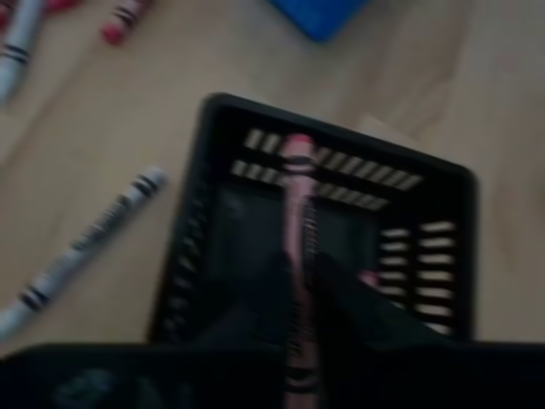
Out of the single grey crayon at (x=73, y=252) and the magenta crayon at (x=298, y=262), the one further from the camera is the single grey crayon.
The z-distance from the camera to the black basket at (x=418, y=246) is sixteen centimetres.
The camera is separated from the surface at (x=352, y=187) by seventeen centimetres.
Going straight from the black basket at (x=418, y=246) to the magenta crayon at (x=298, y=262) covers eight centimetres.
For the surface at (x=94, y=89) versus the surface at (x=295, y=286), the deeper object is the surface at (x=94, y=89).
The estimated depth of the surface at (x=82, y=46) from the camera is seventeen centimetres.
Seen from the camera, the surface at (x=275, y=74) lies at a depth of twenty centimetres.
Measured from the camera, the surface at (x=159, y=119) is seventeen centimetres away.
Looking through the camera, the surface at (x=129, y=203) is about sixteen centimetres away.
